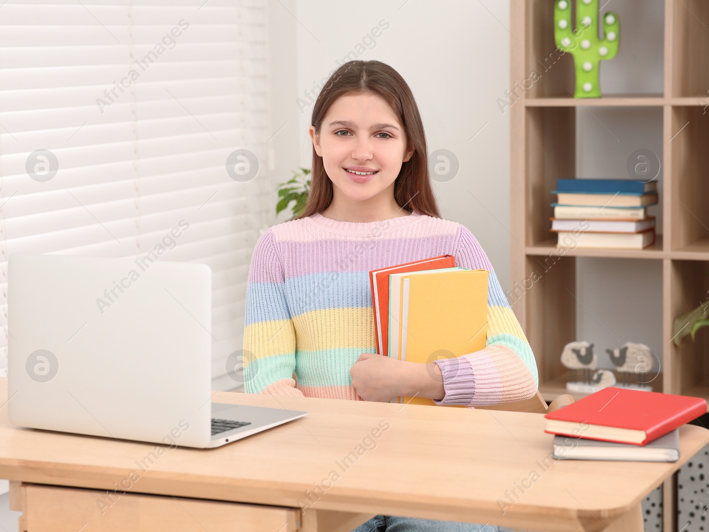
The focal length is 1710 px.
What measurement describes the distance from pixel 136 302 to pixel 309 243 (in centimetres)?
125

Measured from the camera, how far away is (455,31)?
5.77m

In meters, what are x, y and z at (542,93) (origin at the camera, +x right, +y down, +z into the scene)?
(0.56, -0.52, 5.12)

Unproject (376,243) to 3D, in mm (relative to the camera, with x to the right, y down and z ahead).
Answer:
(44, -44, 3383)

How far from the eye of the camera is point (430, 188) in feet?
11.7

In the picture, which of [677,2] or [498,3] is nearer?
[677,2]

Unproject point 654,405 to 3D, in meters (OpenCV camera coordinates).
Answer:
(0.39, 0.18, 2.21)

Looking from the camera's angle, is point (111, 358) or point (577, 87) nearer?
point (111, 358)

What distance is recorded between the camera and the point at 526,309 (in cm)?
512

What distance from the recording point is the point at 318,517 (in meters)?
2.03

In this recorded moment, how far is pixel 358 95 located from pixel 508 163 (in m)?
2.48

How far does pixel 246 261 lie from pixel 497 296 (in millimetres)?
3014

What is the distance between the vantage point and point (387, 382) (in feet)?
9.39

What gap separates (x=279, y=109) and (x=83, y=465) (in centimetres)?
433

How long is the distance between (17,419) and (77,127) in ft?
7.90

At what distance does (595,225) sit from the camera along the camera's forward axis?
5001 millimetres

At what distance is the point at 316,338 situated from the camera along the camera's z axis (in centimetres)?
326

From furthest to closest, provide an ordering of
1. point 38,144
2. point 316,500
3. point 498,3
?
1. point 498,3
2. point 38,144
3. point 316,500

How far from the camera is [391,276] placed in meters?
2.86

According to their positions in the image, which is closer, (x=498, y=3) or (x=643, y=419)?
(x=643, y=419)

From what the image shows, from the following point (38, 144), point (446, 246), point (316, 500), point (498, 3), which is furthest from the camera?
point (498, 3)

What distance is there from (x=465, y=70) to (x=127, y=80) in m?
1.29

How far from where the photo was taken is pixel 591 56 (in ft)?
16.1
